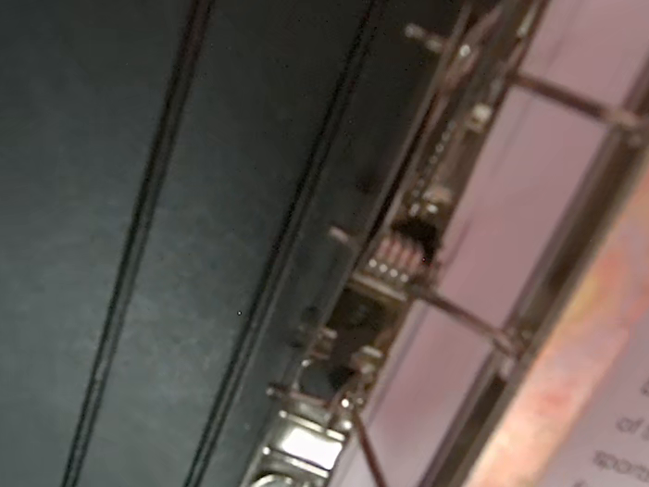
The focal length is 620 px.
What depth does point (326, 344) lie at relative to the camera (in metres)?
0.091

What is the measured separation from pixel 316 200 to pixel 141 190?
0.93 inches

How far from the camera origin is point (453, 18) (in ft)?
0.242

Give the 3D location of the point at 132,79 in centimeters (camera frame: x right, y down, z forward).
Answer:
(-2.4, -1.9, 7.8)

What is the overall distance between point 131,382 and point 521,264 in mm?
60

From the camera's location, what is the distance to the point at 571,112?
0.076 metres

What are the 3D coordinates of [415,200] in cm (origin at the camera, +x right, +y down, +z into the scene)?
(1.1, -0.5, 8.1)

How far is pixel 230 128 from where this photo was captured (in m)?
0.080

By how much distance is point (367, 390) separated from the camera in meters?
0.093

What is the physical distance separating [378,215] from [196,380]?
3.7cm

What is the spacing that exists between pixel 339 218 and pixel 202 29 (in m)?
0.028

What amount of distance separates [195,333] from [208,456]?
2.2cm

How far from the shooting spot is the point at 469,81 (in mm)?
76

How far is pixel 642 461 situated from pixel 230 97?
0.260 ft

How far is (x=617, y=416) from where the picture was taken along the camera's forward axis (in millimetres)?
93

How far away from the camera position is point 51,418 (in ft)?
0.326

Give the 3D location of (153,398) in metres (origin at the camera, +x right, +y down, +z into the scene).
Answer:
(-0.027, 0.023, 0.097)

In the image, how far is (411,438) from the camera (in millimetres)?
96
